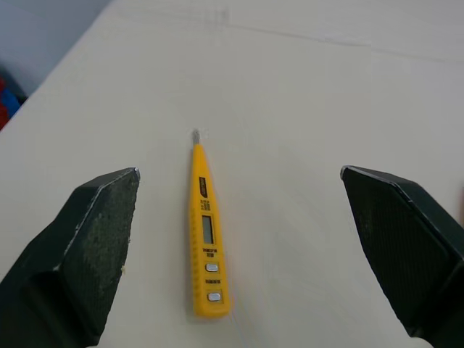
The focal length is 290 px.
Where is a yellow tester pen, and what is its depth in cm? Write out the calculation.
Position in the image: (205, 239)
Edges: (189, 225), (219, 223)
Apparent size = √((219 − 189)² + (225 − 223)²) = 30 px
Real size ≈ 1.8 cm
Depth = focal length × real size / apparent size = 290 × 1.8 / 30 = 17.4 cm
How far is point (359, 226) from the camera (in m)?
0.089
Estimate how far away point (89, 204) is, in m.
0.066
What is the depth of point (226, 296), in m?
0.145
